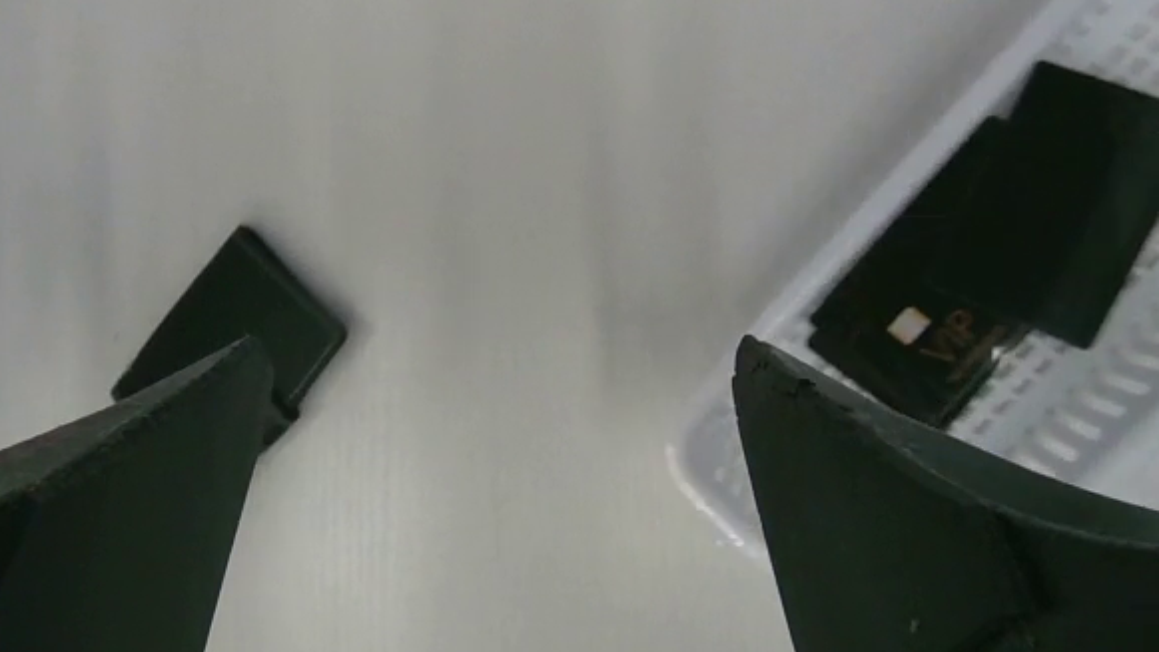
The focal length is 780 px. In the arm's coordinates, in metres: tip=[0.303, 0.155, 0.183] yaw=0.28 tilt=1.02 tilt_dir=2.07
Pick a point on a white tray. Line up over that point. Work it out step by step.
White tray: at (1064, 411)
Where the gripper would land: (643, 346)
Gap right in the image ≈ 0.144 m
Gap up in the image ≈ -0.021 m
Image right, in the arm's axes = (cos(yaw), sin(yaw)) = (cos(0.28), sin(0.28)) = (0.961, 0.276)
Image up, in the arm's axes = (-sin(yaw), cos(yaw)) = (-0.276, 0.961)
Move = gap right × image right + gap up × image up = 0.144 × (0.961, 0.276) + (-0.021) × (-0.276, 0.961) = (0.144, 0.020) m
New position = tip + move = (0.303, 0.155) + (0.144, 0.020) = (0.447, 0.175) m
Length of the move = √(0.144² + 0.020²) = 0.145 m
Lined up already (within 0.02 m)? 0.145 ≥ 0.02, so no
